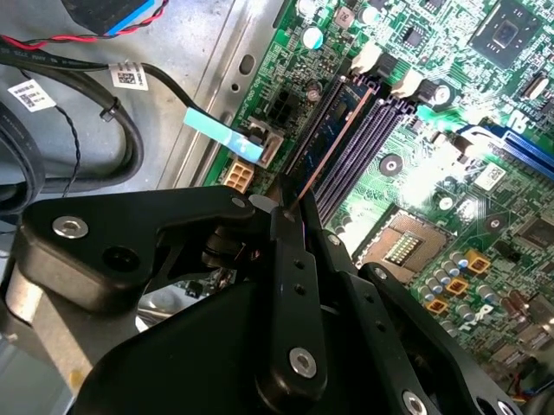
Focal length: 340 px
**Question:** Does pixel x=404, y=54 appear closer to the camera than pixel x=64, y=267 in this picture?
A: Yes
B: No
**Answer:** B

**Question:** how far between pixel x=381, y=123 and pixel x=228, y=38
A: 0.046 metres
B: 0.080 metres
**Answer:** B

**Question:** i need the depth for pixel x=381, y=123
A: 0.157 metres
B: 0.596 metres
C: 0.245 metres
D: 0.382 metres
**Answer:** A

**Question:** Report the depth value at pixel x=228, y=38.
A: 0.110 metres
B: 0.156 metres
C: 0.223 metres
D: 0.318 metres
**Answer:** B

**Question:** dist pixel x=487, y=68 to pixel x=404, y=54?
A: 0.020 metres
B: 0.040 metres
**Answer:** B

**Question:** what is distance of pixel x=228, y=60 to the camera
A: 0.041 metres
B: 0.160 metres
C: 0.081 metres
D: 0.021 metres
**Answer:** B

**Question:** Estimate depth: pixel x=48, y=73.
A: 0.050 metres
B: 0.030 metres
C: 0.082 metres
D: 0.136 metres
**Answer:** D

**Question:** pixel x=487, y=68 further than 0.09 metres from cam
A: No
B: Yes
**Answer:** B

